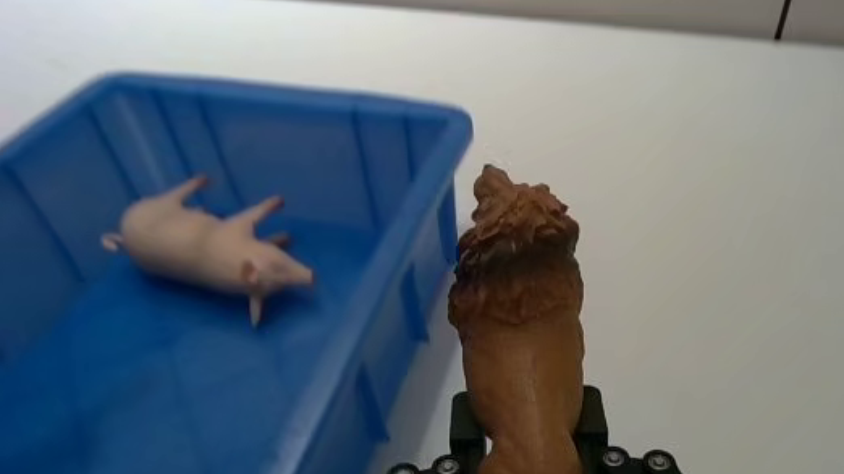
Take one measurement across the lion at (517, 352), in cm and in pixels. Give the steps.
Real span ≈ 3.0 cm
Edge pixels: (462, 354), (583, 351)
Apparent span = √((583 - 462)² + (354 - 351)²) = 121 px
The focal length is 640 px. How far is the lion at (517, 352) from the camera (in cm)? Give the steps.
Depth = focal length · real span / apparent span = 640 · 3.0 / 121 = 15.9 cm
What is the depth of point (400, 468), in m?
0.14
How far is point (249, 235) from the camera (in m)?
0.27
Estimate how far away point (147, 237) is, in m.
0.27
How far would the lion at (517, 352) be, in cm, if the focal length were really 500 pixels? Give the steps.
Depth = focal length · real span / apparent span = 500 · 3.0 / 121 = 12.4 cm
